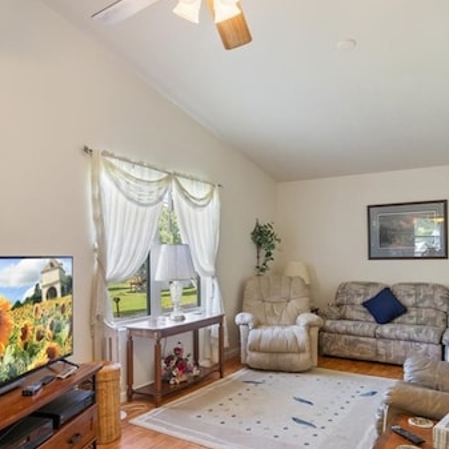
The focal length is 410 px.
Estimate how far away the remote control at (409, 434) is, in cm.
170.8
